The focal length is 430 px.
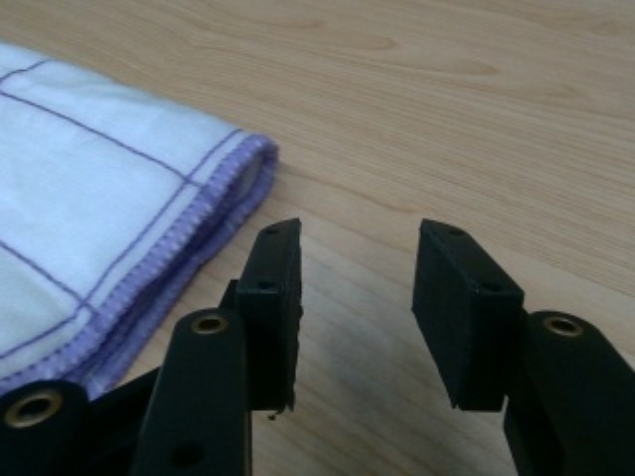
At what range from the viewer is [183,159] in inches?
5.21

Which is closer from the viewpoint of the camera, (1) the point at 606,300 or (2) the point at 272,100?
(1) the point at 606,300

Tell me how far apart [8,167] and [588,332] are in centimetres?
16.5

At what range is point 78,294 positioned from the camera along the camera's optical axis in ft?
0.391

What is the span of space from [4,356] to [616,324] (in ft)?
0.548

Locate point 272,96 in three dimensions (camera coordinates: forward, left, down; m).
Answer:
(0.191, 0.020, -0.063)

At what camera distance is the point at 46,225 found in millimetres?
129

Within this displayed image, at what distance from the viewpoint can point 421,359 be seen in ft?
0.393

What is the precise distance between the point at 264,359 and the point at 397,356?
2.21 inches

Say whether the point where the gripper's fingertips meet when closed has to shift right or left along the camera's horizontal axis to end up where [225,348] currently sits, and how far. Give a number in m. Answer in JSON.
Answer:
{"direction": "left", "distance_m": 0.023}

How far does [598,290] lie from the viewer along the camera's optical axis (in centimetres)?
13.0

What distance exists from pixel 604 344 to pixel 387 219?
9.0 cm

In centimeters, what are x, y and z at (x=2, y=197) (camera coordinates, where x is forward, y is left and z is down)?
(13.6, 10.0, -1.3)

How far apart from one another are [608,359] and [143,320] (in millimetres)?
111

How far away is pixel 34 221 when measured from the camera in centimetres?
13.0

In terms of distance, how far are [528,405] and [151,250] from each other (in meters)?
0.099

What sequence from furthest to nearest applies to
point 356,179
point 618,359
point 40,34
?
point 40,34
point 356,179
point 618,359

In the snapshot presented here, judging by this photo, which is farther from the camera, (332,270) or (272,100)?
(272,100)

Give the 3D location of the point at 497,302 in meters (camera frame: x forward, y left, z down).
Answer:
(0.071, -0.030, 0.011)

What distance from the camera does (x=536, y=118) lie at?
176 mm

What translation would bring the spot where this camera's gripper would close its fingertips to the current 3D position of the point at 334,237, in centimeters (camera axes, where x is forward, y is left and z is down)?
(3.3, 0.3, -0.7)

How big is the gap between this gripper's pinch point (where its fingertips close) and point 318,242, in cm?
3.3

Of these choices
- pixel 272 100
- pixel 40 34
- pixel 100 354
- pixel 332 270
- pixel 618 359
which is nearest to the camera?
pixel 618 359

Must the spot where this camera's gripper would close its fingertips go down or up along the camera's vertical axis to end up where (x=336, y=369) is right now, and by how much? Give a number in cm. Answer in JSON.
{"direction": "down", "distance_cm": 3.0}

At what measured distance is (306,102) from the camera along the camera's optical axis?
18.8 centimetres

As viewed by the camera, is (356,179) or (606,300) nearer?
(606,300)

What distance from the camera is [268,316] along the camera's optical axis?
0.074 metres
